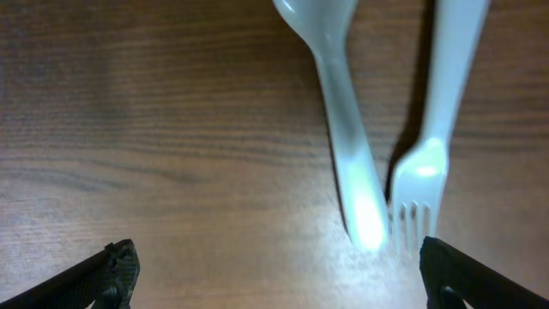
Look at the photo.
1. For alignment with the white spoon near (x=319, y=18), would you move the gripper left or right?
Right
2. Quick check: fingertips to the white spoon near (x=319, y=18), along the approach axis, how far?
0.056 meters
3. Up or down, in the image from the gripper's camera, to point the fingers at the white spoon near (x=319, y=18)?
Up
